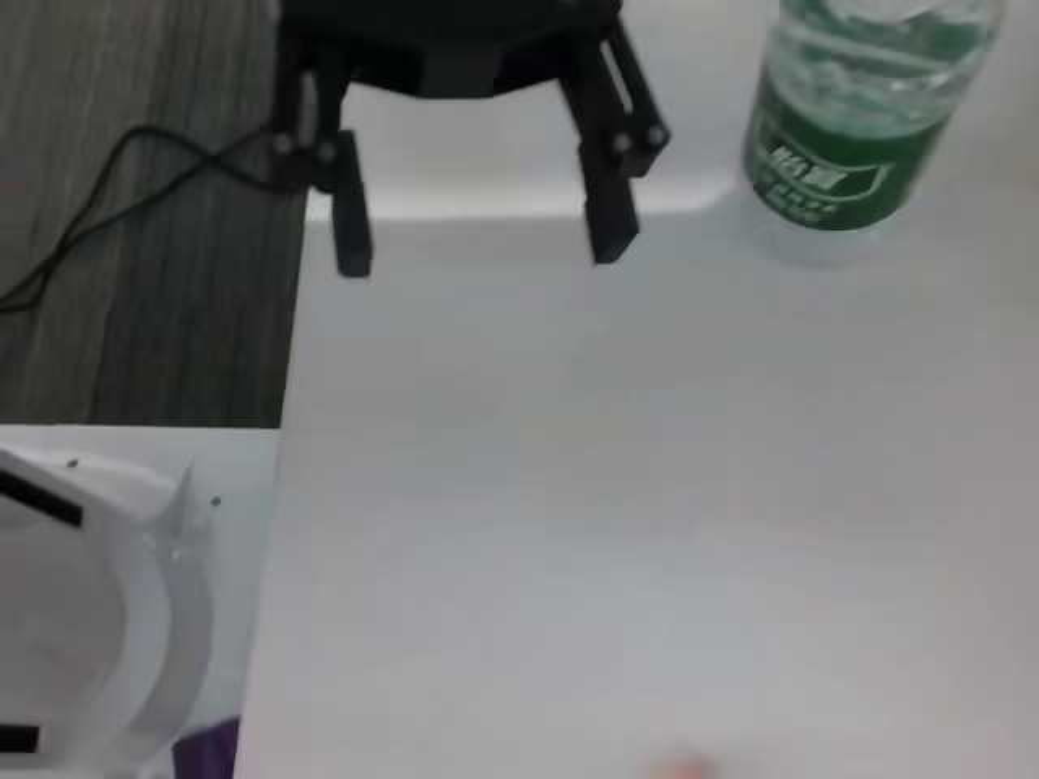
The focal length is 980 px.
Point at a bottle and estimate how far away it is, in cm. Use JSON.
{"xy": [867, 80], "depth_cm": 26.7}
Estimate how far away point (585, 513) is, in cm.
33.6
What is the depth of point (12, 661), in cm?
66.9
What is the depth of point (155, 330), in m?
1.25
